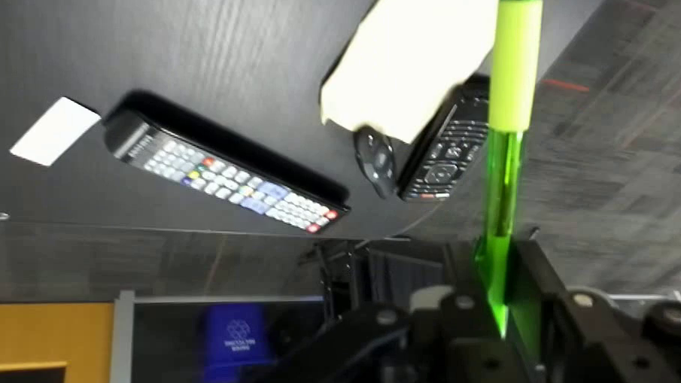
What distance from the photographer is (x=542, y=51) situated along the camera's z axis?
0.434 metres

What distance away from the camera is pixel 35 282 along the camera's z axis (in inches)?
74.55

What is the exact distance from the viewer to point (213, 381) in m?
2.123

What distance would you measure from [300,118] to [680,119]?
1.984m

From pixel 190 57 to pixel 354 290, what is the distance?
1.475m

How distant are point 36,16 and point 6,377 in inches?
78.83

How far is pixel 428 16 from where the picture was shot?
0.380 metres

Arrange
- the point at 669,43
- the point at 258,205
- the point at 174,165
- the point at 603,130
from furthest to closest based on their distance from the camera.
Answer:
the point at 603,130, the point at 669,43, the point at 258,205, the point at 174,165

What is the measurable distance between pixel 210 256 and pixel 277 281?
341 millimetres

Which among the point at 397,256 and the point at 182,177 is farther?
the point at 397,256

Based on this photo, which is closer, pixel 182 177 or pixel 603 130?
pixel 182 177

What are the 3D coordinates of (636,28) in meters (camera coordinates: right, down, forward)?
(0.834, -0.462, 1.516)

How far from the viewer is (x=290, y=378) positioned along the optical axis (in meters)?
0.100

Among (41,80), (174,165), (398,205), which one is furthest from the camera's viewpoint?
(398,205)

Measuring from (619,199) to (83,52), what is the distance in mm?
2478

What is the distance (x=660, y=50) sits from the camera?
5.279 feet

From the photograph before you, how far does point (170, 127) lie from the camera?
40.8 cm

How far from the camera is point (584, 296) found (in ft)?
0.405

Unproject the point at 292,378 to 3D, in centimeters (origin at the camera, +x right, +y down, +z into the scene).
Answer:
(-0.9, 3.4, 10.0)

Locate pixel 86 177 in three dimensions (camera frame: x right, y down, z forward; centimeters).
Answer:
(-19.9, -1.0, 45.8)

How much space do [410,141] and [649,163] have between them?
2.087 m

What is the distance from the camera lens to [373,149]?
444mm

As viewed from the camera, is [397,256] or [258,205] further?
[397,256]
